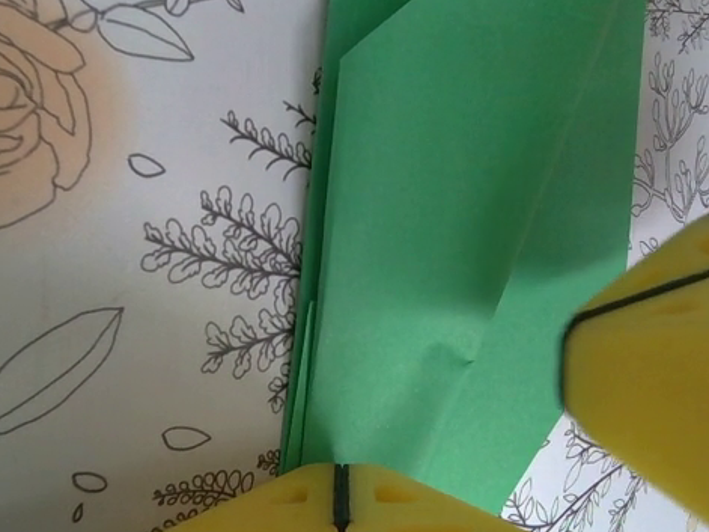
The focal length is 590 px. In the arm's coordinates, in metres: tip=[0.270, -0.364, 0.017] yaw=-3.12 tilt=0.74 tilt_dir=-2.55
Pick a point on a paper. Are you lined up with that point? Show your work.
Paper: at (474, 187)
Where the gripper would land if it went straight down: (327, 486)
Error right in the image: about 0.030 m
Error up in the image: about 0.049 m
Image right, in the arm's axes = (cos(yaw), sin(yaw)) = (cos(-3.12), sin(-3.12)) = (-1.000, -0.022)
Image up, in the arm's axes = (-sin(yaw), cos(yaw)) = (0.022, -1.000)
Move = error right * image right + error up * image up = 0.030 * (-1.000, -0.022) + 0.049 * (0.022, -1.000) = (-0.029, -0.050) m
Target = tip + move = (0.270, -0.364) + (-0.029, -0.050) = (0.241, -0.414) m
Length of the move = sqrt((-0.029)^2 + (-0.050)^2) = 0.058 m
Lined up (within 0.02 m)? 0.058 >= 0.02, so no
